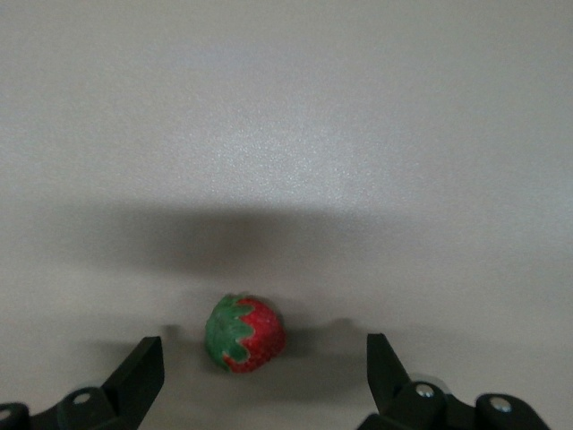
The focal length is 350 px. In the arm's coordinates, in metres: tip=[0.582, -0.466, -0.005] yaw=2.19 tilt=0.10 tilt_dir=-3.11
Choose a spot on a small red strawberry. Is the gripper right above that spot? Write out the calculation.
Small red strawberry: at (245, 335)
Going straight down, the gripper lands at: (265, 342)
Gap right in the image ≈ -0.008 m
Gap up in the image ≈ 0.013 m
Image right, in the arm's axes = (cos(yaw), sin(yaw)) = (cos(2.19), sin(2.19)) = (-0.580, 0.814)
Image up, in the arm's axes = (-sin(yaw), cos(yaw)) = (-0.814, -0.580)
Move = gap right × image right + gap up × image up = -0.008 × (-0.580, 0.814) + 0.013 × (-0.814, -0.580) = (-0.006, -0.014) m
New position = tip + move = (0.582, -0.466) + (-0.006, -0.014) = (0.576, -0.480) m
Distance to move = √((-0.006)² + (-0.014)²) = 0.015 m
Lined up (within 0.02 m)? 0.015 < 0.02, so yes
